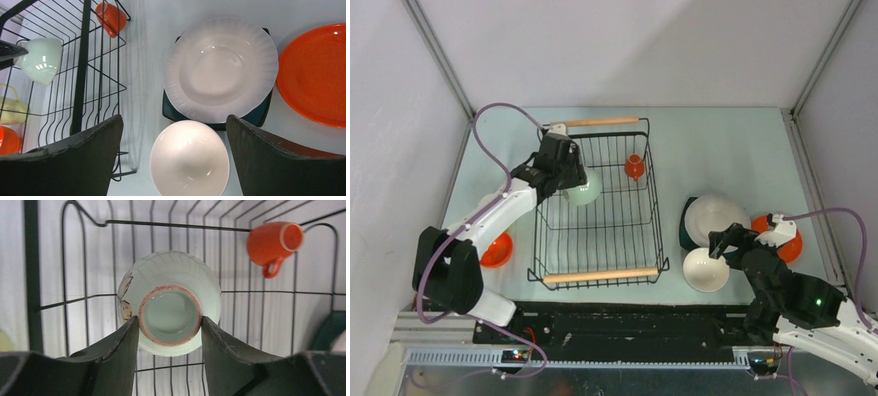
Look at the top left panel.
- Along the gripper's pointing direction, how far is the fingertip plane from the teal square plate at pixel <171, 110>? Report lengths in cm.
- ~10.1 cm.
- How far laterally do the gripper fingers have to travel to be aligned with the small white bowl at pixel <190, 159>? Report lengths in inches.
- Right: 1.1 in.
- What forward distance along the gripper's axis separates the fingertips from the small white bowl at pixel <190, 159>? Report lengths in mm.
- ~28 mm.
